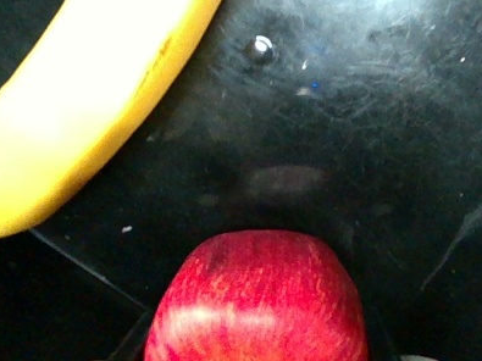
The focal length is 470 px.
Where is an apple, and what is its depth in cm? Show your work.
Location: (258, 344)
Opposite edges: (149, 334), (365, 334)
Apparent size = 365 − 149 = 216 px
Physical size ≈ 5.6 cm
Distance from the camera = focal length × physical size ÷ apparent size = 470 × 5.6 ÷ 216 = 12.2 cm
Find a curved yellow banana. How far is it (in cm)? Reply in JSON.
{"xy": [136, 12], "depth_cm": 12.3}
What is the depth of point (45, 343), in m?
0.143
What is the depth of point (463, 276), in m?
0.171
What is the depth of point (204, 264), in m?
0.131
